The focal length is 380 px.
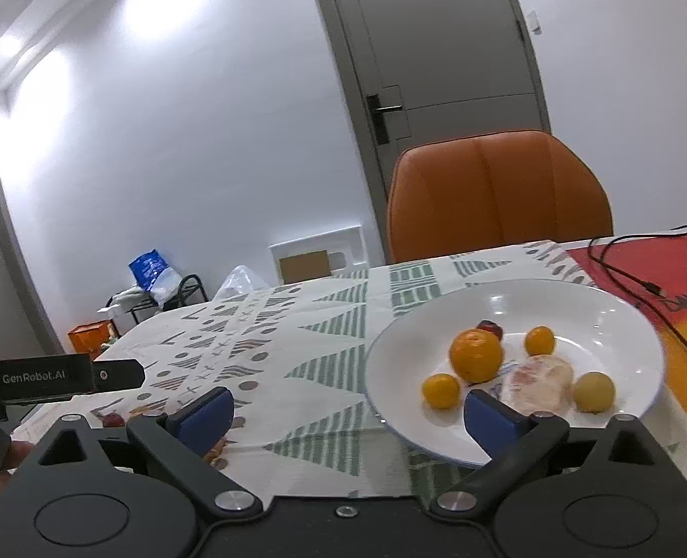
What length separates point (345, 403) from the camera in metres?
0.277

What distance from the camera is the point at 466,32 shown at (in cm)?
136.5

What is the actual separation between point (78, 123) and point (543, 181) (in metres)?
2.422

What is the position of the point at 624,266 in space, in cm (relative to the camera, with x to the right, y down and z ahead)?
(33.8, -2.1, 36.5)

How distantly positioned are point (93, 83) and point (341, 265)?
1.857m

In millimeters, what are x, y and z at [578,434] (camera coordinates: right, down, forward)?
(57, 37, 73)

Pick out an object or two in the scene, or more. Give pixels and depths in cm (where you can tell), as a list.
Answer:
- orange chair [499, 195]: 73.7 cm
- black cable [630, 276]
- white plate [438, 332]: 30.1 cm

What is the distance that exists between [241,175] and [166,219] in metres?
0.523

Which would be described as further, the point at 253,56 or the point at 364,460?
the point at 253,56

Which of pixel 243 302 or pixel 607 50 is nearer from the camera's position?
pixel 243 302

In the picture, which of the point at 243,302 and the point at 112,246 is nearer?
the point at 243,302

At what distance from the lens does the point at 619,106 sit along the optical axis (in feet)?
2.755

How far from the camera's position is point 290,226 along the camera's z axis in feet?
5.961

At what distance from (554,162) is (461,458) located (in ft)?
2.399

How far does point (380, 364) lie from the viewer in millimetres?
259

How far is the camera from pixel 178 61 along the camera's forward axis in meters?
1.578

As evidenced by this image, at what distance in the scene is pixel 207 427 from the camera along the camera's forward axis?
105mm

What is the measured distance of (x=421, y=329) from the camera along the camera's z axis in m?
0.299
